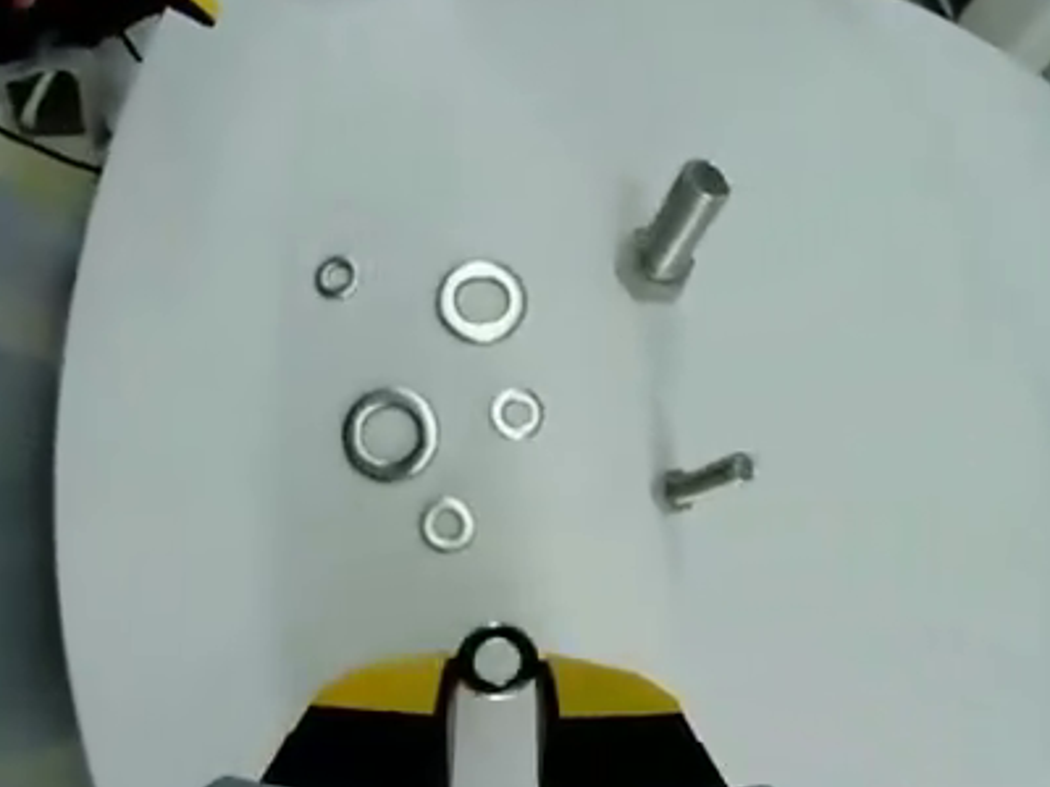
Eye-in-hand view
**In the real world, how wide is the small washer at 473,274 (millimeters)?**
About 33 millimeters.

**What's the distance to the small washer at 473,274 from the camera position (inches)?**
I'd say 8.6 inches.

